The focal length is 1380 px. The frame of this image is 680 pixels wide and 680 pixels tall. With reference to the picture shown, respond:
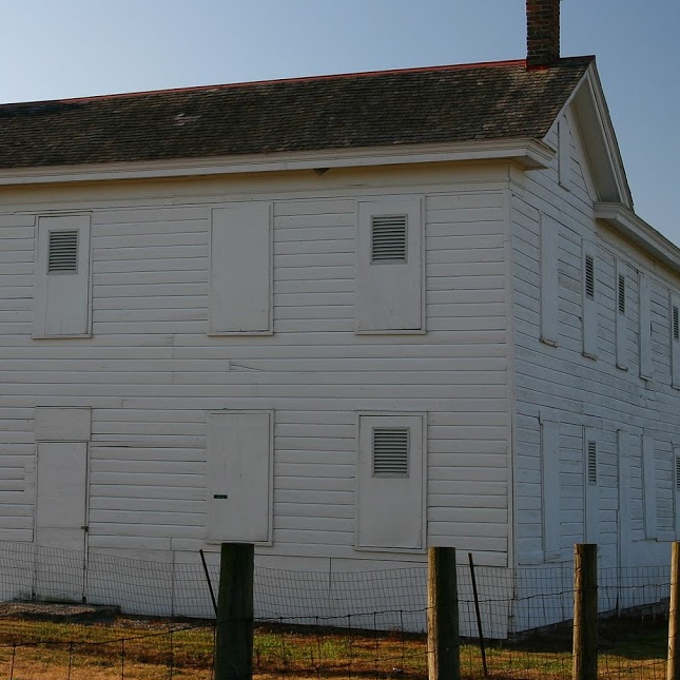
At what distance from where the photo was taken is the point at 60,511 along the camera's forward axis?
2123cm

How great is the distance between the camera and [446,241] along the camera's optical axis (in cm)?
1973

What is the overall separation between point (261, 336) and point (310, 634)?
4.42 meters

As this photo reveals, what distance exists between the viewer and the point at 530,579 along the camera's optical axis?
19.6m

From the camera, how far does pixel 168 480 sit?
2081 centimetres

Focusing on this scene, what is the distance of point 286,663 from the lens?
15.5 meters

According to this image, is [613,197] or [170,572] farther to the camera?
[613,197]

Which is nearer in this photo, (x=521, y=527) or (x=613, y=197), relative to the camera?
(x=521, y=527)

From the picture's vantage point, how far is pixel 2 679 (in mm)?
14016

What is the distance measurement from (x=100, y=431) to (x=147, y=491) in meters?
1.22

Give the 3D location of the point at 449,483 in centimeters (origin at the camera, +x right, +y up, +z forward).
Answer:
(153, -200, 1935)

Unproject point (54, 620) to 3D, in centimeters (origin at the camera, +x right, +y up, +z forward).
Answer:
(-412, -405, 1983)

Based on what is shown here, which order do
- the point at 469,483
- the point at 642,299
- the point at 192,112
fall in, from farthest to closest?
the point at 642,299 → the point at 192,112 → the point at 469,483

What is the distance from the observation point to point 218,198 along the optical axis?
20.9 meters

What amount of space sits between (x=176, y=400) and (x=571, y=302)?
6.68 m

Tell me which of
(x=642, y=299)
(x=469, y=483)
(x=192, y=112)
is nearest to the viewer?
(x=469, y=483)

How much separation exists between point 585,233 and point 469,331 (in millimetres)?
4926

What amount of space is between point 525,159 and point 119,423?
23.9 feet

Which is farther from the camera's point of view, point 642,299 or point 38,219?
point 642,299

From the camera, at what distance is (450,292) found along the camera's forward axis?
19.7 metres

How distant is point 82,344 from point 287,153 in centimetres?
444

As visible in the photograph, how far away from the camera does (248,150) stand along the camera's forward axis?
20.5 m

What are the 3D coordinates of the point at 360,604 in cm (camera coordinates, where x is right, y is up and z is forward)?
(28, -372, 1946)
